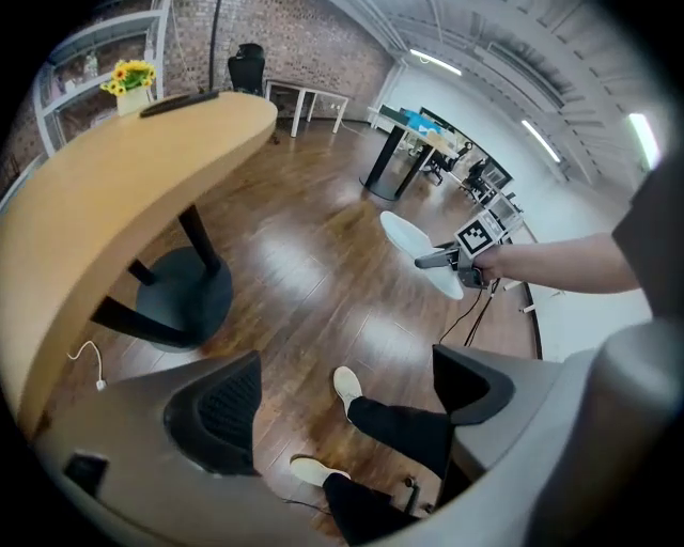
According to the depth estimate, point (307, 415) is 0.570 m from the camera.
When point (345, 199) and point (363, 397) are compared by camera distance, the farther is point (345, 199).
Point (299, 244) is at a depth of 1.025 m.
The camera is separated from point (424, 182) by 2.865 m.
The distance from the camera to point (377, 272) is 1.139 m.
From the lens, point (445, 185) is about 3.590 m away.
